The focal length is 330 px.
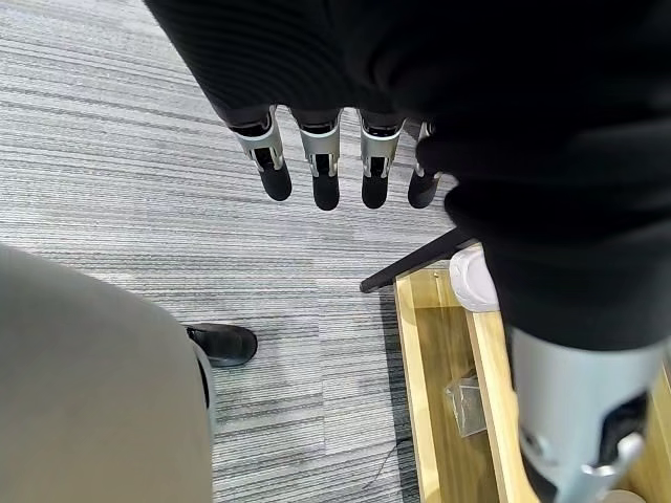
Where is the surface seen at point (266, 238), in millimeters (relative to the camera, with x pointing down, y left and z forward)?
(-64, 150, 649)

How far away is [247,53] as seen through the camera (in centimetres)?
7.5

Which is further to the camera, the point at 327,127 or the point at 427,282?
the point at 427,282

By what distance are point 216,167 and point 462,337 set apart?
23.27 inches

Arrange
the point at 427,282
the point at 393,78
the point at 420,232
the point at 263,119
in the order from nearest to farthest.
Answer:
the point at 393,78
the point at 263,119
the point at 427,282
the point at 420,232

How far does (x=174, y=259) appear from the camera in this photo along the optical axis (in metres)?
0.575

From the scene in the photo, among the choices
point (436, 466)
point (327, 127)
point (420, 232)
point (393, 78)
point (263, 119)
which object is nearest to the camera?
point (393, 78)

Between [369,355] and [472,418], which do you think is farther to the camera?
[369,355]

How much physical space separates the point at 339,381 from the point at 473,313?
315mm

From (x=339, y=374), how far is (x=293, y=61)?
612 millimetres

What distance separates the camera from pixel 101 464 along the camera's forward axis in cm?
14.4

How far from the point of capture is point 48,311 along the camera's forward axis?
0.469 ft

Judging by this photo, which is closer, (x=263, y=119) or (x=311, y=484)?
(x=263, y=119)

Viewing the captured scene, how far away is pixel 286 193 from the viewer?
184mm

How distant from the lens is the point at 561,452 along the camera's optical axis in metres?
0.066

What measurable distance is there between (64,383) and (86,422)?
0.066 feet

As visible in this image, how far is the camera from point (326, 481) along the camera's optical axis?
1.903ft

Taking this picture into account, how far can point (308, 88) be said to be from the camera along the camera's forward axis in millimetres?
84

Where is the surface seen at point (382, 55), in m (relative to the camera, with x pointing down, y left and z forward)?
(-0.039, -0.007, 0.060)

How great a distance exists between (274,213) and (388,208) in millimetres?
278

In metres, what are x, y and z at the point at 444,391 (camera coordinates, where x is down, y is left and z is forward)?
(0.220, -0.184, 0.599)

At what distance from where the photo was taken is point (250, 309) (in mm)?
600

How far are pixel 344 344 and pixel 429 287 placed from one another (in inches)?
7.97
